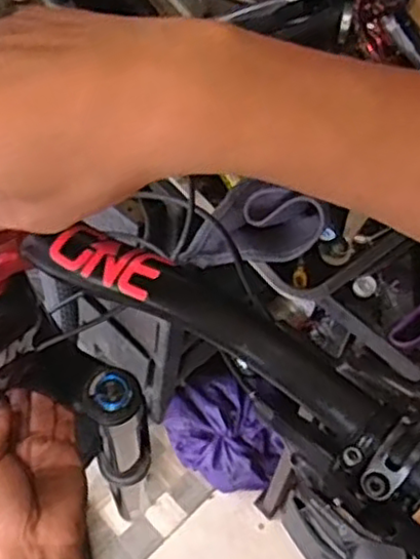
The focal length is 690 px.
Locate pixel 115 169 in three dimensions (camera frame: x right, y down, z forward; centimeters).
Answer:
(-3.4, -4.0, 24.6)

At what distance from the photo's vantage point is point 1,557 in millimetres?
432

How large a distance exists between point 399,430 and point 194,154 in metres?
0.143

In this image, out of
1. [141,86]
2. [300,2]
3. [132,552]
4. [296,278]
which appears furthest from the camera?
[132,552]

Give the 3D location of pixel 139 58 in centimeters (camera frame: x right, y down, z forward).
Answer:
(-2.5, -7.8, 24.0)

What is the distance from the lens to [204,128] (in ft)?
0.792

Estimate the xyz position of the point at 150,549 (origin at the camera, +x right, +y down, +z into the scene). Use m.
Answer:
(-0.121, 0.547, 1.418)

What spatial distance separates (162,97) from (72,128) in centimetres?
3.3

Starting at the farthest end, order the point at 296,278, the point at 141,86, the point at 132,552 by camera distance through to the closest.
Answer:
the point at 132,552
the point at 296,278
the point at 141,86

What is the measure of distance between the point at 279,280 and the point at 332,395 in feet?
1.106

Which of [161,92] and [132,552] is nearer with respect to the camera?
[161,92]

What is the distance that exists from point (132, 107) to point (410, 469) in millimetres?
181

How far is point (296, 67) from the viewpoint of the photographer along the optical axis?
250mm

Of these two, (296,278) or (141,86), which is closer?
(141,86)

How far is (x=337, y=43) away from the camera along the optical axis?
83.5 cm

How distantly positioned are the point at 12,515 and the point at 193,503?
3.470ft

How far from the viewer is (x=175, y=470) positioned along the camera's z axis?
148.5cm

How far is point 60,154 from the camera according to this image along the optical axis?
24.2 cm

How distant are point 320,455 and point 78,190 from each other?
0.159m

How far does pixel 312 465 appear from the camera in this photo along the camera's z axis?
0.312 meters

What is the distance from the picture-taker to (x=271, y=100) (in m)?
0.242

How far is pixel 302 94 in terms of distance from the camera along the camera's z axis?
24.5cm
